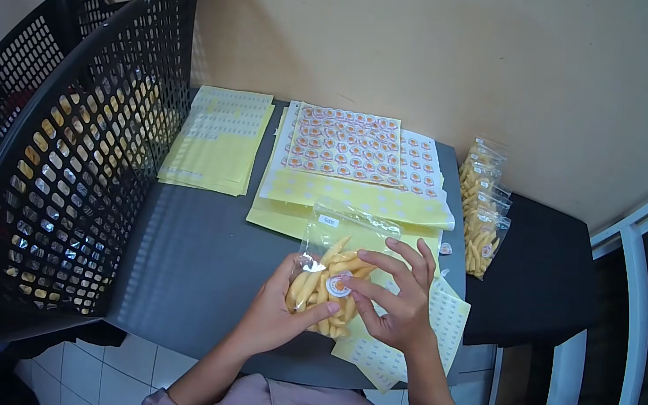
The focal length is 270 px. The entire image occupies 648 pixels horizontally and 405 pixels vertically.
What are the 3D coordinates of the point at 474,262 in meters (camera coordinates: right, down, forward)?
(0.311, 0.124, 0.491)

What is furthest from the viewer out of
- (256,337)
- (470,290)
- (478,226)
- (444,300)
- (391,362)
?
(470,290)

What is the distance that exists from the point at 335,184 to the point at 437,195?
0.206 meters

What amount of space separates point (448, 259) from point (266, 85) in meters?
0.483

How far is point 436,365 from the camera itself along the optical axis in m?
0.274

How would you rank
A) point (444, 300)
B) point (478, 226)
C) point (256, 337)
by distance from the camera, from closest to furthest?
point (256, 337), point (444, 300), point (478, 226)

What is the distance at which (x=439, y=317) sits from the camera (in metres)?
0.400

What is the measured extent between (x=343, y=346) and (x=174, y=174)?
0.391 meters

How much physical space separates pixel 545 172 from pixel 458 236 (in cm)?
36.1

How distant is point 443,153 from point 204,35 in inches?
21.48

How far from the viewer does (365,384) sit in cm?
33.5

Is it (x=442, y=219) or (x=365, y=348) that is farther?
(x=442, y=219)

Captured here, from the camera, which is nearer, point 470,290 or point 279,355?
point 279,355

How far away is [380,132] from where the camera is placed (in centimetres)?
53.2

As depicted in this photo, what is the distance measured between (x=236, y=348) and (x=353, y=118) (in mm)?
467

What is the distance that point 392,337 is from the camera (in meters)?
0.249

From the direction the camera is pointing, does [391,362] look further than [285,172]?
No

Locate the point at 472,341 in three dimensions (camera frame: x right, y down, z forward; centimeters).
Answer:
(68.7, 63.3, 99.5)

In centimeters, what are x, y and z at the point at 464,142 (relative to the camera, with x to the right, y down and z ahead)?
(33.1, -14.0, 56.9)

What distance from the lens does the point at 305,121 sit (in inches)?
20.31

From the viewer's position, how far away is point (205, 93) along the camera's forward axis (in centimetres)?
50.6

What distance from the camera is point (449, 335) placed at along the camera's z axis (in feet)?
1.267

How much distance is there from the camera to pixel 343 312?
0.881 feet
